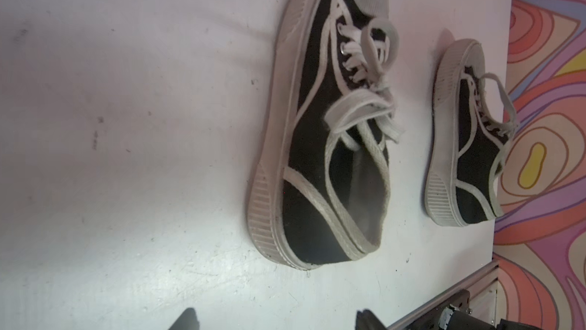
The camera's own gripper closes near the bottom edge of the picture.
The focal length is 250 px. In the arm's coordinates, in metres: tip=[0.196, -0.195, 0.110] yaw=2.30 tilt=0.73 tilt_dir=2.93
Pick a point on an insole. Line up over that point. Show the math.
Insole: pixel (366, 195)
Going straight down, the gripper lands at: (192, 251)
Offset right in the picture ~ 0.099 m
Offset up in the picture ~ 0.037 m
Picture right, in the arm's axes = (cos(yaw), sin(yaw)) = (cos(2.30), sin(2.30)) = (-0.666, 0.746)
Picture up, in the arm's axes = (-sin(yaw), cos(yaw)) = (-0.746, -0.666)
Move = offset right * picture right + offset up * picture up = 0.099 * (-0.666, 0.746) + 0.037 * (-0.746, -0.666) = (-0.094, 0.049) m
Target = tip + move = (0.196, -0.195) + (-0.094, 0.049) = (0.102, -0.146) m
Distance to move = sqrt((-0.094)**2 + 0.049**2) = 0.106 m
Lined up before the move (within 0.02 m)? 0.106 >= 0.02, so no
